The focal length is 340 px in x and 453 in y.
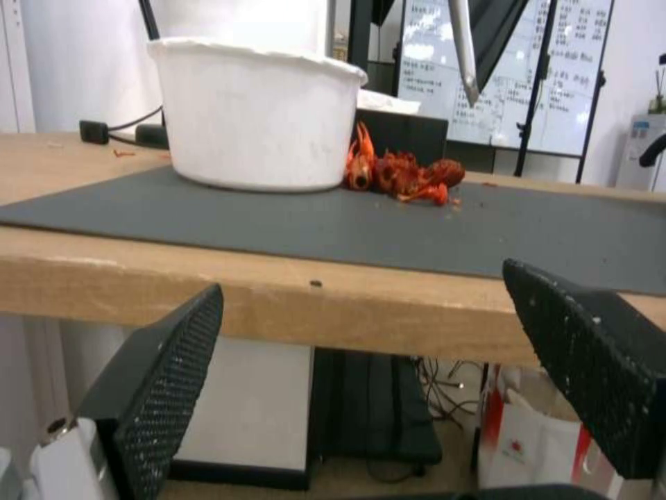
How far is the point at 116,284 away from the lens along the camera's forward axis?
15.6 centimetres

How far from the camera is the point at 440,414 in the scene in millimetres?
1336

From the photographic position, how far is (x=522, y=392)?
97.5 centimetres

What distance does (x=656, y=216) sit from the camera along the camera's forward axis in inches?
16.41

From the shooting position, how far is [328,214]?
0.267 m

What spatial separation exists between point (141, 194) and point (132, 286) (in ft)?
0.458

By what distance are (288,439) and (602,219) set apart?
88.2 cm

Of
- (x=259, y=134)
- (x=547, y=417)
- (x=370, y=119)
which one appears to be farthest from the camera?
(x=547, y=417)

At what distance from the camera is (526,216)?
13.36 inches

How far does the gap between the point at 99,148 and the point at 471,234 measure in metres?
0.528

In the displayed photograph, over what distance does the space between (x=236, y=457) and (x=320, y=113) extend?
945 mm

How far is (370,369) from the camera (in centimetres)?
139.3

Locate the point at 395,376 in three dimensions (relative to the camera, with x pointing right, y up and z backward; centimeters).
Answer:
(24.2, -35.2, -129.0)

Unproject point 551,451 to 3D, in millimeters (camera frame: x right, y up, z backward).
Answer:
(596, -402, -907)

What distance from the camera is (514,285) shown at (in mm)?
114

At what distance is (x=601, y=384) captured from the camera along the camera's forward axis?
78mm

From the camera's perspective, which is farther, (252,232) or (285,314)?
(252,232)

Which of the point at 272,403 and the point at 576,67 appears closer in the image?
the point at 272,403

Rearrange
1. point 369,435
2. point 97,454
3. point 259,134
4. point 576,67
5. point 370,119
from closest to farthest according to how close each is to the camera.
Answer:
1. point 97,454
2. point 259,134
3. point 370,119
4. point 369,435
5. point 576,67

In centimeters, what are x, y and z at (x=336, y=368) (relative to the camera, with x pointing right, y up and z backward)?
(1.5, -34.8, -136.1)

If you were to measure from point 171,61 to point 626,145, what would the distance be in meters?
3.351

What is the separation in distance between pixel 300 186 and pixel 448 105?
2.440 meters
